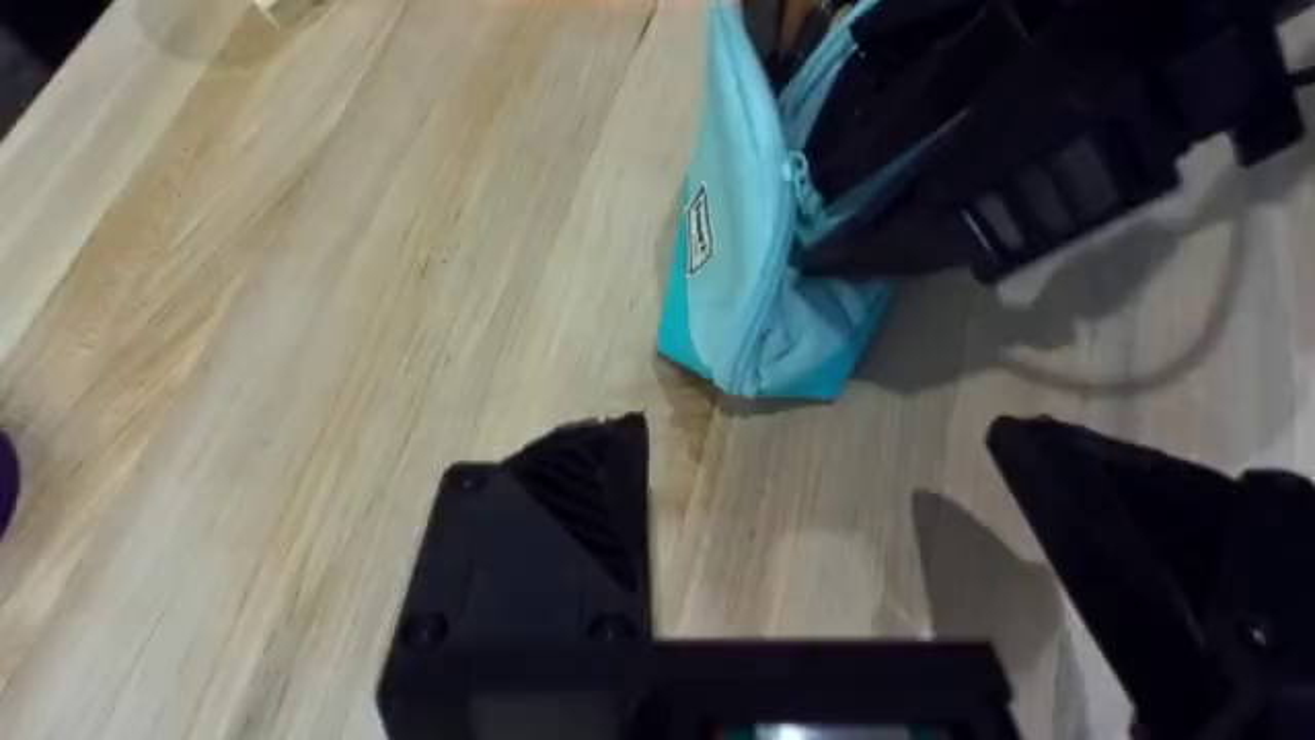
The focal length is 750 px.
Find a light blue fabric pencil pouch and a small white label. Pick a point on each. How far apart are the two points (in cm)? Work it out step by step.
Light blue fabric pencil pouch: at (769, 327), depth ≈ 25.6 cm
Small white label: at (701, 225), depth ≈ 24.8 cm
Gap across the image ≈ 4.1 cm
Depth gap = 25.6 - 24.8 = 0.8 cm
Distance = √(gap across the image² + depth gap²) = √(4.1² + 0.8²) = 4.2 cm
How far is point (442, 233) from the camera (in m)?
0.35
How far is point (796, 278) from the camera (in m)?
0.25
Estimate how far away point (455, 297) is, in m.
0.34
